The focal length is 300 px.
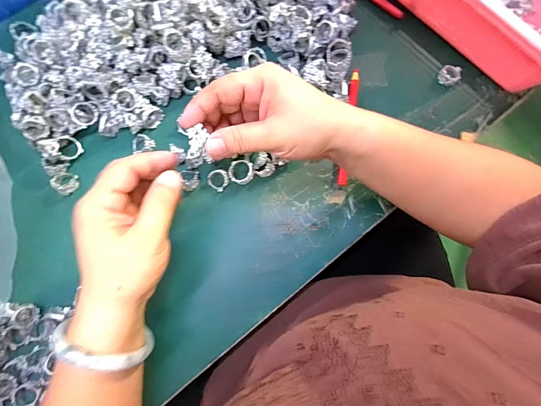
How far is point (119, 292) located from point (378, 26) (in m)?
0.393

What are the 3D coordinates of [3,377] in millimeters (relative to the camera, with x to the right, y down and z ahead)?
(-241, 157, 271)

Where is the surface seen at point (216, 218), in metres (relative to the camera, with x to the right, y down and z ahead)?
(-0.057, 0.016, 0.321)

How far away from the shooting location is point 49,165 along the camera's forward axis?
31.9cm

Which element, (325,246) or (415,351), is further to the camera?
(325,246)

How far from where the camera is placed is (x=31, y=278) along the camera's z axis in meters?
0.317

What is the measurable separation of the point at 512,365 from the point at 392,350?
0.203 ft

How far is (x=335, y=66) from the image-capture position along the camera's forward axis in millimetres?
336

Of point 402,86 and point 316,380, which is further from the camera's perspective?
point 402,86

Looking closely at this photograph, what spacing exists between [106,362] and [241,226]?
6.46 inches

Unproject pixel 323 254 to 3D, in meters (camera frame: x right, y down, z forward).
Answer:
(0.055, 0.054, 0.316)

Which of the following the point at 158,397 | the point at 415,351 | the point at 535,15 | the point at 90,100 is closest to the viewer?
the point at 415,351

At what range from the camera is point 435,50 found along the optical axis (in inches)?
14.20

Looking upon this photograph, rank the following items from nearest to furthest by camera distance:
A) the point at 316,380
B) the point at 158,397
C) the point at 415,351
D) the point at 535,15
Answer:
the point at 415,351, the point at 316,380, the point at 158,397, the point at 535,15

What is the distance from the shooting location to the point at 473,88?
35.3cm

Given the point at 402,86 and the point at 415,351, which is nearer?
the point at 415,351

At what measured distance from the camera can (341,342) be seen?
0.728ft

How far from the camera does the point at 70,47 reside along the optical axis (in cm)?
30.6

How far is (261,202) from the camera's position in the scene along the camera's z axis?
32.5 cm

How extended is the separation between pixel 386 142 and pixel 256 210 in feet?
0.489

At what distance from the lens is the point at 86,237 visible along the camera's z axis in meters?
0.196

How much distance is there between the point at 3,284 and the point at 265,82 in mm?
307

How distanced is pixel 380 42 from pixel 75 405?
0.447 meters
